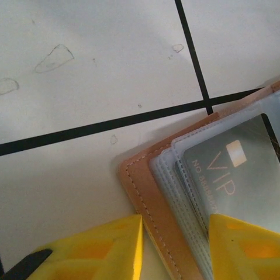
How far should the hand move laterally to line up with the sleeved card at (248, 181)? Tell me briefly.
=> From here, 36 millimeters to the right.
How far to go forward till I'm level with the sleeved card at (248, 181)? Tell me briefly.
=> 22 millimeters more.
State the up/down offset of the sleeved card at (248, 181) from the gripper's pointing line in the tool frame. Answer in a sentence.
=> I'd say 6 millimeters up.
